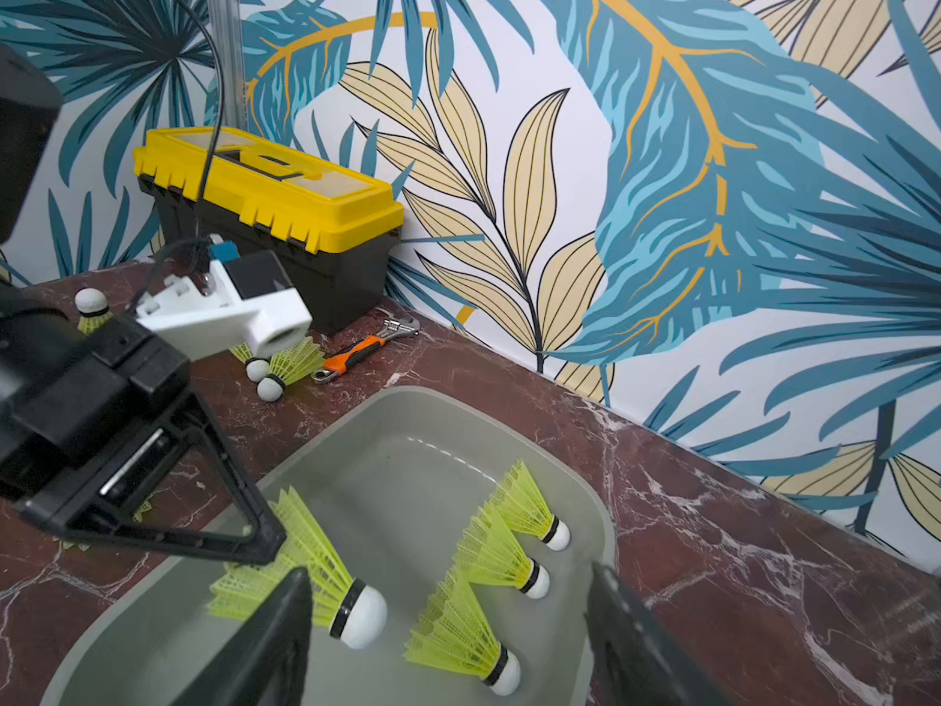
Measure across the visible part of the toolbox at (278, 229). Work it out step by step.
Physical size ≈ 35.9 cm
Edges: (139, 179), (385, 269)
Apparent size = √((385 - 139)² + (269 - 179)²) = 262 px
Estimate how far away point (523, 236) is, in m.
0.584
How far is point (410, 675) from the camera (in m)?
0.289
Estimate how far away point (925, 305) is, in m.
0.412
